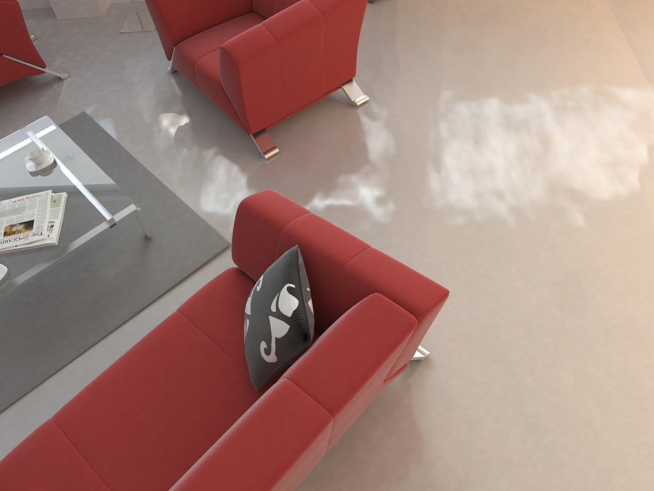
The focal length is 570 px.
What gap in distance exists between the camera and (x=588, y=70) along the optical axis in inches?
144

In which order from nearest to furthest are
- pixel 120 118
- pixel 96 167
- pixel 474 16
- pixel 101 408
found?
pixel 101 408, pixel 96 167, pixel 120 118, pixel 474 16

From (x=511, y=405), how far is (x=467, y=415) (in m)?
0.19

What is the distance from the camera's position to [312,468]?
2058mm

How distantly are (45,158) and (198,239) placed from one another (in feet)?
3.22

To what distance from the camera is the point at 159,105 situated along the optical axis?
3843 mm

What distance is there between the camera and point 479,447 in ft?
7.40

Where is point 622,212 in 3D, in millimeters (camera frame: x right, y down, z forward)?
(1524, -170, 2923)

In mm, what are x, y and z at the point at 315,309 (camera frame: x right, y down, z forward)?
(-45, 243, 2146)

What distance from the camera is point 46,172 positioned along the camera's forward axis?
308 cm

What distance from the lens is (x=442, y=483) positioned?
219 cm

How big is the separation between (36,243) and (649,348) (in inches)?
112

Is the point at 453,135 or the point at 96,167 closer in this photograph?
the point at 96,167

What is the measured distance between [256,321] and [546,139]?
218cm

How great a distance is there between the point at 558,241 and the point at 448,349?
845 millimetres

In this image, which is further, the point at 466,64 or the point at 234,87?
the point at 466,64

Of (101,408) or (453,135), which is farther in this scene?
(453,135)

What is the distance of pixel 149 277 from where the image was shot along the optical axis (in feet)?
9.60

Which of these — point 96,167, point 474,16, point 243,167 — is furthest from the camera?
point 474,16

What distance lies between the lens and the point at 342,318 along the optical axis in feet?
6.14

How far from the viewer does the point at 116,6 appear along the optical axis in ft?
15.6

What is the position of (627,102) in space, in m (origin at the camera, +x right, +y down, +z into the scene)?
(1.82, -0.87, 3.44)

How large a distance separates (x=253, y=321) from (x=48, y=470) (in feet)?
2.82
